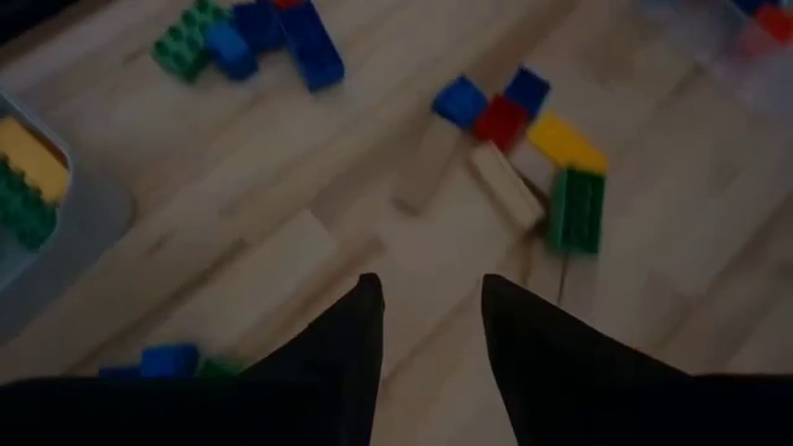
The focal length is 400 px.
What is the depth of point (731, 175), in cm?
35.5
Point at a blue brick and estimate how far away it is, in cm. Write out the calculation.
Position in the image: (461, 99)
Endpoints: (443, 89), (478, 116)
Apparent span = √((478 − 443)² + (116 − 89)²) = 44 px
Physical span ≈ 3.6 cm
Depth = focal length × physical span / apparent span = 400 × 3.6 / 44 = 32.7 cm
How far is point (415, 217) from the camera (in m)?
0.32
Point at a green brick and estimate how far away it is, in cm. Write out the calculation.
Position in the image: (579, 186)
Endpoints: (572, 251), (579, 171)
Apparent span = √((579 − 572)² + (251 − 171)²) = 80 px
Physical span ≈ 6.1 cm
Depth = focal length × physical span / apparent span = 400 × 6.1 / 80 = 30.5 cm
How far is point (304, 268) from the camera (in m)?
0.30
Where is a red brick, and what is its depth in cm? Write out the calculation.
Position in the image: (499, 125)
Endpoints: (491, 141), (513, 102)
Apparent span = √((513 − 491)² + (141 − 102)²) = 45 px
Physical span ≈ 3.7 cm
Depth = focal length × physical span / apparent span = 400 × 3.7 / 45 = 32.9 cm
